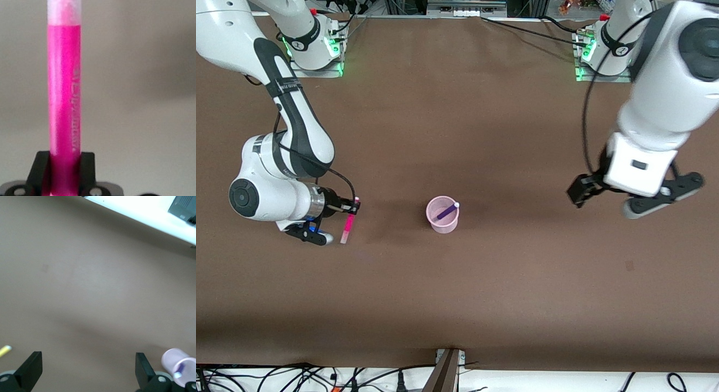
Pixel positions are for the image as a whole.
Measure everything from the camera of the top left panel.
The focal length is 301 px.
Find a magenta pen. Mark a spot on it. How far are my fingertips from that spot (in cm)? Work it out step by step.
Where the fingertips would meet: at (67, 170), depth ≈ 16.4 cm
Magenta pen: at (64, 76), depth ≈ 13.5 cm
Forward = object depth − fingertip depth = 13.5 − 16.4 = -2.9 cm
Right of the fingertips ≈ 0.1 cm
Down from the fingertips ≈ -5.3 cm
Total distance = √(forward² + right² + down²) = √((-2.9)² + 0.1² + (-5.3)²) = 6.0 cm
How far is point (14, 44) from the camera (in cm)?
25.5
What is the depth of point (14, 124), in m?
0.297
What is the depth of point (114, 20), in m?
0.227
